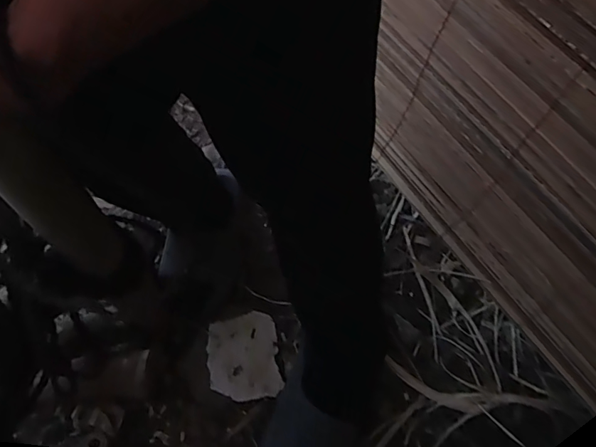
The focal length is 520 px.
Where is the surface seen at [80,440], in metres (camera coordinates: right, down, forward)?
(-0.335, 0.335, 0.806)

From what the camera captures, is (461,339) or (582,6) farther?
(461,339)

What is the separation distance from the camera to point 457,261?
0.923m

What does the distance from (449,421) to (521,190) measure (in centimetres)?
38.7

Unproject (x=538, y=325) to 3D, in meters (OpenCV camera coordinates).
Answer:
(0.387, 0.164, 0.841)

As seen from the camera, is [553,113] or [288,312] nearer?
[553,113]

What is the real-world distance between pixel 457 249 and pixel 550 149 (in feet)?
0.990

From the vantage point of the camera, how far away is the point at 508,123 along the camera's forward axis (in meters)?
0.690

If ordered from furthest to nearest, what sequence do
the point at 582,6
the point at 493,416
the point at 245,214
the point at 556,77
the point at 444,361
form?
the point at 245,214 > the point at 444,361 > the point at 493,416 > the point at 556,77 > the point at 582,6

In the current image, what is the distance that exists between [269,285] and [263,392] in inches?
6.99

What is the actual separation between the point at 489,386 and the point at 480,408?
50mm

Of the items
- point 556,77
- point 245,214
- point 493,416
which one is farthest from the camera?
point 245,214

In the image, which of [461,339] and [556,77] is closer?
[556,77]

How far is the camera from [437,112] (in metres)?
0.811

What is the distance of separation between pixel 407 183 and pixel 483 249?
0.178 metres

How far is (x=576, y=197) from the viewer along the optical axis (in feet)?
2.245

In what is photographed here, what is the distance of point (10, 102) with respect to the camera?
294mm

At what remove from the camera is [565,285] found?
2.514ft

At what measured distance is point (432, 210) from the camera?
92.2 centimetres

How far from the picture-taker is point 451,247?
92.6cm

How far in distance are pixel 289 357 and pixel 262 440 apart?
13.1 cm

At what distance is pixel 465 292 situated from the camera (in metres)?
0.926

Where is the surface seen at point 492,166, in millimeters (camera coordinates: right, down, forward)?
(294, -87, 792)
